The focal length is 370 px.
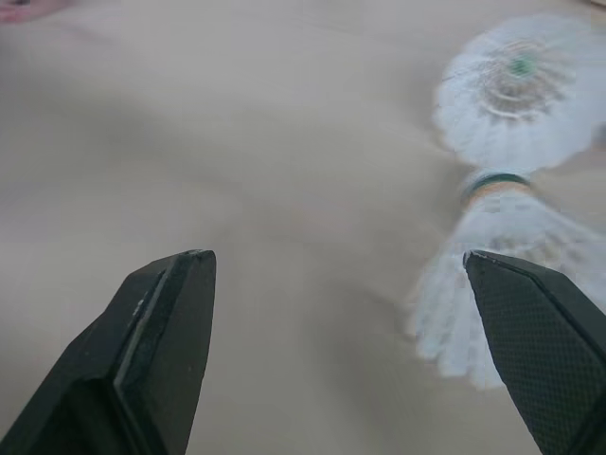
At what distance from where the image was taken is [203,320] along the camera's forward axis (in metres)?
0.086

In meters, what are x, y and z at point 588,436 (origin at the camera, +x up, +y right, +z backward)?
(-0.034, 0.046, -0.060)

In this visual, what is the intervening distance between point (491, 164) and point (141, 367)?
18.7cm

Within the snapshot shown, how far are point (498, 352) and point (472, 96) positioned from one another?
0.555ft

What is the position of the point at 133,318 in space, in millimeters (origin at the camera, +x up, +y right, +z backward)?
(-15, -29, -62)

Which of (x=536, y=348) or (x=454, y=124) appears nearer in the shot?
(x=536, y=348)

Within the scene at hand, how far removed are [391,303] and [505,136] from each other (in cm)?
12.0

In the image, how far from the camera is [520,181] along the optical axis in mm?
180

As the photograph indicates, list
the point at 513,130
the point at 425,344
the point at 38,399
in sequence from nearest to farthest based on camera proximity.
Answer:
the point at 38,399
the point at 425,344
the point at 513,130

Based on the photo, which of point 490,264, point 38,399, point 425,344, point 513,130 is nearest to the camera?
point 38,399

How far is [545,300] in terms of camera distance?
2.69 inches

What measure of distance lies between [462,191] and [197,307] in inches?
5.69

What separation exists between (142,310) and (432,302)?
112mm

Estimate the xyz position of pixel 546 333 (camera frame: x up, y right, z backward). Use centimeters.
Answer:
(-1.9, 4.5, -6.8)

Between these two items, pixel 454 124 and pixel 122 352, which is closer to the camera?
pixel 122 352

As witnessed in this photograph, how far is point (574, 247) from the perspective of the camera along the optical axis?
15.5 centimetres

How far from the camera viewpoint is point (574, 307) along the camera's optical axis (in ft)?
0.215

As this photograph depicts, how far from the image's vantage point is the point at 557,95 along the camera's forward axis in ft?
0.644

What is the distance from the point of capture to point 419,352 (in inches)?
5.03

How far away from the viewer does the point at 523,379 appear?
7.5 cm

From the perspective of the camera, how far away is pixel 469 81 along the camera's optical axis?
0.694 feet

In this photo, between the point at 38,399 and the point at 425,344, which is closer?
the point at 38,399

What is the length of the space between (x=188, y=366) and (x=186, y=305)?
12 millimetres
